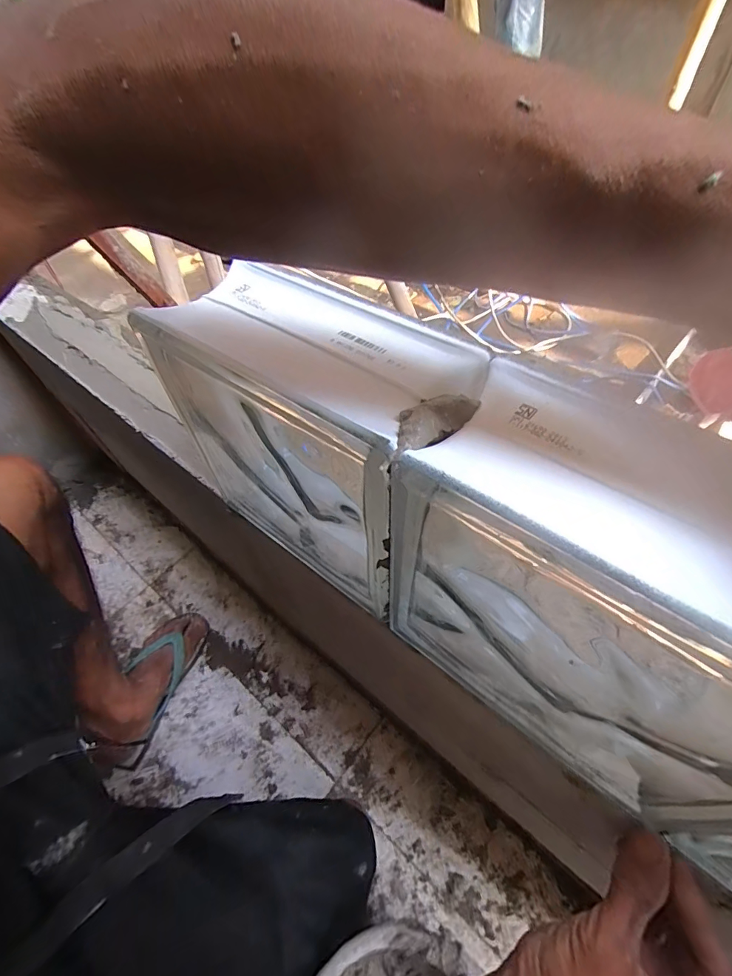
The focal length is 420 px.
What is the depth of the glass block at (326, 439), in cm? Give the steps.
Edges: (133, 312), (385, 617)
Physical size ≈ 27.1 cm
Size in the image = √((385 - 133)² + (617 - 312)²) = 396 px
Distance = focal length × physical size / size in the image = 420 × 27.1 / 396 = 28.7 cm
